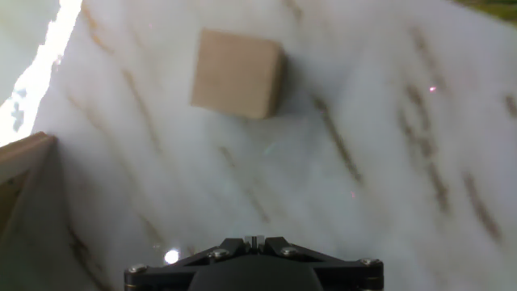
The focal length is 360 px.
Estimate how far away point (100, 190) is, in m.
0.36
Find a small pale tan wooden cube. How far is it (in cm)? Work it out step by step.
Position in the image: (236, 90)
Endpoints: (231, 113), (244, 36)
Apparent size = √((244 - 231)² + (113 - 36)²) = 78 px
True size ≈ 5.6 cm
Distance from the camera = focal length · true size / apparent size = 360 · 5.6 / 78 = 25.8 cm
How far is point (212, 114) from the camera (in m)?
0.33
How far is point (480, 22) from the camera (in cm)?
29.5
